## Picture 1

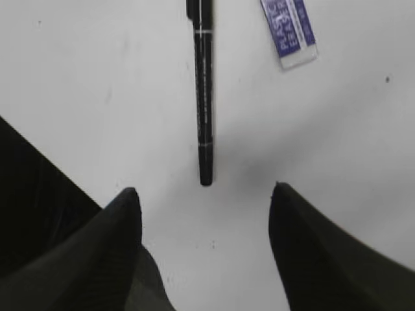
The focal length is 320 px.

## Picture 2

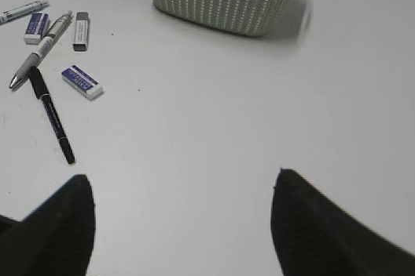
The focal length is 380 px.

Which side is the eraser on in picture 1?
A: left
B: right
B: right
